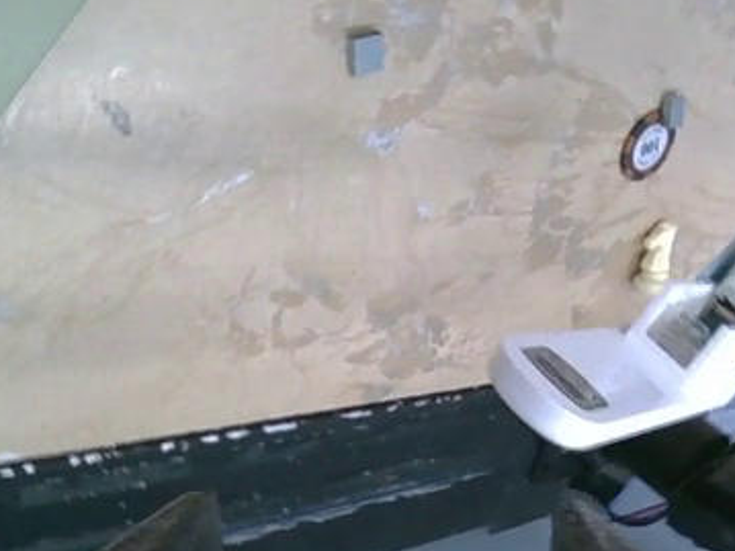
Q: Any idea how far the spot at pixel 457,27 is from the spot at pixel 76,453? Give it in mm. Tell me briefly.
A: Between the spot at pixel 457,27 and the spot at pixel 76,453, the distance is 233 millimeters.
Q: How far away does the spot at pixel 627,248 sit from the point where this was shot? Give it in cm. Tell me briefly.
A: The camera sees the spot at pixel 627,248 at a depth of 51.9 centimeters.
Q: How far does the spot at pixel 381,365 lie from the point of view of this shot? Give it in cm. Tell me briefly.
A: From the viewpoint of this photo, the spot at pixel 381,365 is 44.5 centimeters away.
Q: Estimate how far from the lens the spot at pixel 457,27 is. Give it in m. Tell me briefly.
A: In this image, the depth of the spot at pixel 457,27 is roughly 0.368 meters.
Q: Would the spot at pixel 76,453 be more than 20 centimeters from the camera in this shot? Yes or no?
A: yes
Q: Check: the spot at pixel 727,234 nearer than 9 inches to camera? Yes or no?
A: no
